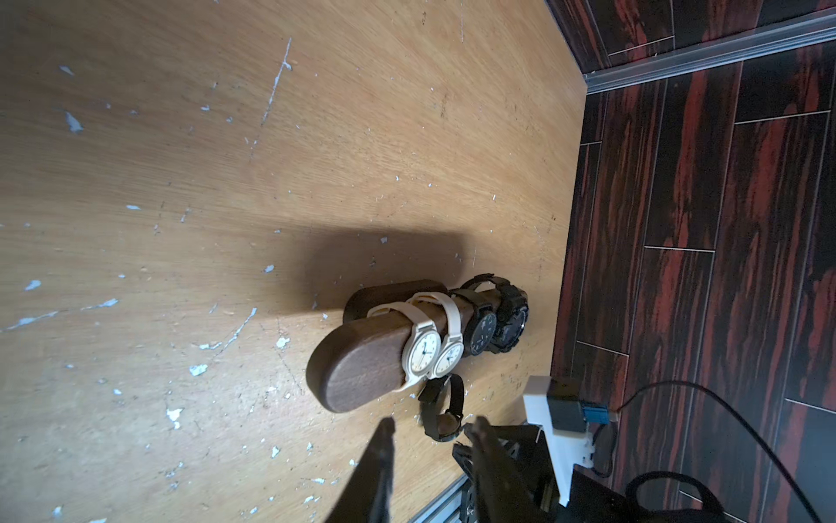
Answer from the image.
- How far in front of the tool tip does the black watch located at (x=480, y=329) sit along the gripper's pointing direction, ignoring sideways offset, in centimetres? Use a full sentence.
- For the fingertips to be even with the black watch located at (x=480, y=329), the arm must advance 14.3 centimetres.
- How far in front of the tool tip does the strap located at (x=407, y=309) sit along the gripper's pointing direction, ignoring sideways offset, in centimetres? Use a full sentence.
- For the fingertips to be even with the strap located at (x=407, y=309), the arm must advance 10.8 centimetres.
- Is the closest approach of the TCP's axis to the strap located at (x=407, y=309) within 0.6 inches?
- nope
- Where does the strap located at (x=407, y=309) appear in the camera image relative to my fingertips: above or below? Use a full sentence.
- In the camera image, the strap located at (x=407, y=309) is above the fingertips.
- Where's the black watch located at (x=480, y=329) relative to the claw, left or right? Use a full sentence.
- Horizontally, the black watch located at (x=480, y=329) is offset from the gripper to the right.
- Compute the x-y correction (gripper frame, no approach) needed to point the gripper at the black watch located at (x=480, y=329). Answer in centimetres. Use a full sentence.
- Move the gripper 4.6 centimetres to the right and 7.5 centimetres down.
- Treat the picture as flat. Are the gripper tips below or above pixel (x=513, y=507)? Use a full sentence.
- In the picture, the gripper tips are above pixel (x=513, y=507).
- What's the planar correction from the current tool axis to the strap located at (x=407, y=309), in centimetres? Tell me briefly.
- Shift 1.4 centimetres to the left and 3.1 centimetres down.
